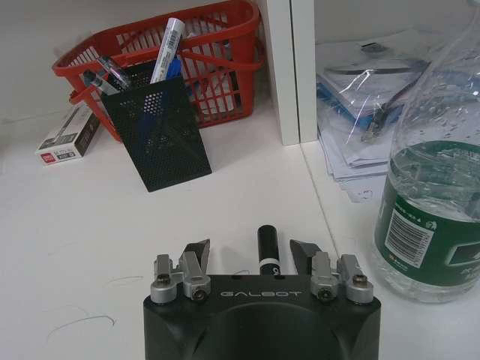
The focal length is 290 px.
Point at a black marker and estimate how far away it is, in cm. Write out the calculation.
Location: (268, 262)
Opposite edges: (259, 251), (278, 249)
Apparent size = √((278 − 259)² + (251 − 249)²) = 19 px
Real size ≈ 1.3 cm
Depth = focal length × real size ÷ apparent size = 290 × 1.3 ÷ 19 = 19.8 cm
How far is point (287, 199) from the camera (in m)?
0.27
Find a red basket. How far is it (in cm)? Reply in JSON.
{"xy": [217, 52], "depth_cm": 32.0}
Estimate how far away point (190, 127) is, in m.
0.28
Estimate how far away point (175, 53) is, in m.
0.29
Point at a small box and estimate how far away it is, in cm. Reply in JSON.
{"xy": [67, 142], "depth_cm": 39.1}
